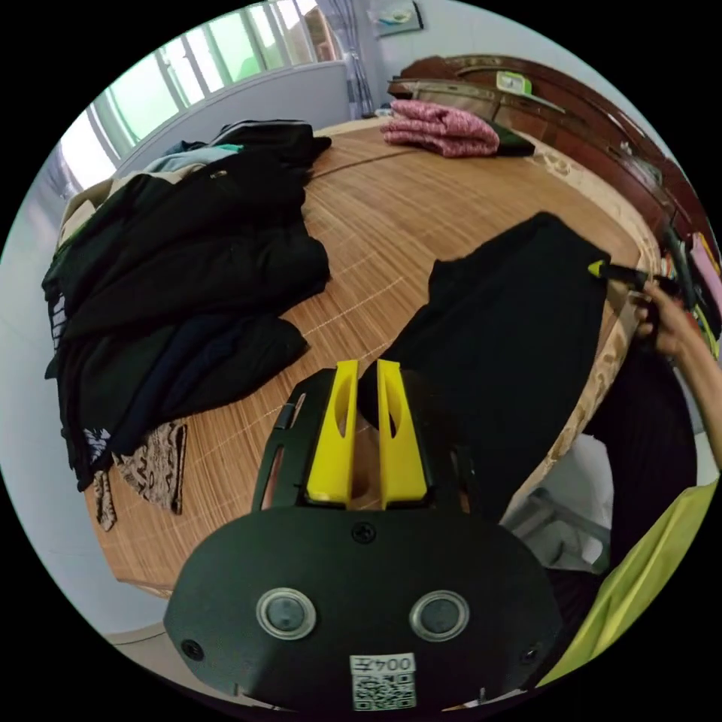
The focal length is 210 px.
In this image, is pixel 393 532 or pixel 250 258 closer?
pixel 393 532

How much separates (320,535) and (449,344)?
0.230 metres

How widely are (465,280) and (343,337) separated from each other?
0.599 ft

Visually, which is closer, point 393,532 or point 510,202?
point 393,532

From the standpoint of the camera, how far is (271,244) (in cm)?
29.4

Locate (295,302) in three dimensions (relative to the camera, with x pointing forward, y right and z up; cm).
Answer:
(30.0, -10.0, 9.7)

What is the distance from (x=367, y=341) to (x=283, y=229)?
11.13 inches

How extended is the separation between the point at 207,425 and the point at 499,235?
560 millimetres

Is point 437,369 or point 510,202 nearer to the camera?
point 437,369

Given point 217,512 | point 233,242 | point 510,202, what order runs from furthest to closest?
point 510,202 > point 233,242 > point 217,512

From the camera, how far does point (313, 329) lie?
283 mm

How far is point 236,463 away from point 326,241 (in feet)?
1.279

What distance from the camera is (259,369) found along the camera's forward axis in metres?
0.247

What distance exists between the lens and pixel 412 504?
0.060 metres

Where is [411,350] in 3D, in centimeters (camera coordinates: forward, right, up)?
(24.0, 5.6, 2.0)

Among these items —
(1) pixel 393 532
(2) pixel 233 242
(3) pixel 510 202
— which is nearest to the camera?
(1) pixel 393 532

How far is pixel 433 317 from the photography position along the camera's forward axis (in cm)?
24.7

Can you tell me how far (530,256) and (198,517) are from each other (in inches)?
26.20

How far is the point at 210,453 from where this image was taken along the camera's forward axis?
0.239m

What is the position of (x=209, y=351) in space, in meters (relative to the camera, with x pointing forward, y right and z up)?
(0.244, -0.208, 0.022)

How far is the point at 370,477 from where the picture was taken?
20.4 centimetres

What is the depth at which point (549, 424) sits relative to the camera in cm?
17.7

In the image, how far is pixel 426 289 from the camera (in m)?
0.279
